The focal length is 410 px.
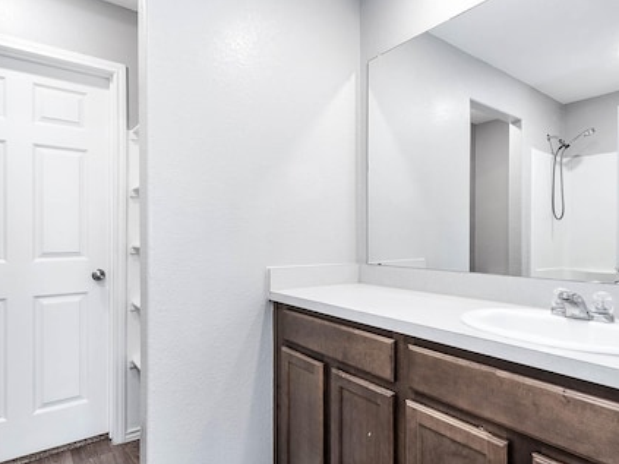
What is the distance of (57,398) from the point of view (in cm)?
215

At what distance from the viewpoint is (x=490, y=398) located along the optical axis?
96 cm

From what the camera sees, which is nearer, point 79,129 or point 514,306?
point 514,306

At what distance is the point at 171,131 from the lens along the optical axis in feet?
5.07

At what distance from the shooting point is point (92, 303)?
2.27 metres

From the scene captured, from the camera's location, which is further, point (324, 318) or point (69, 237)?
point (69, 237)

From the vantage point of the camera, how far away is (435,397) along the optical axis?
3.61 feet

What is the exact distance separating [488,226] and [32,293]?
2.20 metres

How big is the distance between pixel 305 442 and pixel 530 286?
104cm

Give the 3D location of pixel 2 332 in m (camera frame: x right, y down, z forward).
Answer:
(-1.50, 0.50, 2.02)

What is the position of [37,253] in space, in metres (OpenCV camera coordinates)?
(-1.39, 0.11, 2.12)

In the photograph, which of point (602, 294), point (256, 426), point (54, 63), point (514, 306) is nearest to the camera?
point (602, 294)

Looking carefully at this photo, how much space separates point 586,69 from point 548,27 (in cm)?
23

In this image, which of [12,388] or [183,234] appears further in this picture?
[12,388]

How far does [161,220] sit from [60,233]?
1.01 meters

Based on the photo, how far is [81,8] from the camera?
2.20 meters

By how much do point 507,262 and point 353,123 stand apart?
3.37ft

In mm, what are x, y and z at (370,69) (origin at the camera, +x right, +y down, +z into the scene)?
(314, -822, 2073)

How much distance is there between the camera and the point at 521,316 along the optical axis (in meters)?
1.30

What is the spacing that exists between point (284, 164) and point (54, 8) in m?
1.48

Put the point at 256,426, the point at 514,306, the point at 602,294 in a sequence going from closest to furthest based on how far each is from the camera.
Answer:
the point at 602,294 → the point at 514,306 → the point at 256,426

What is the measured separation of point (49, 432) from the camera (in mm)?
2124

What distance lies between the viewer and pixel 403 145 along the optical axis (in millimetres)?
1946
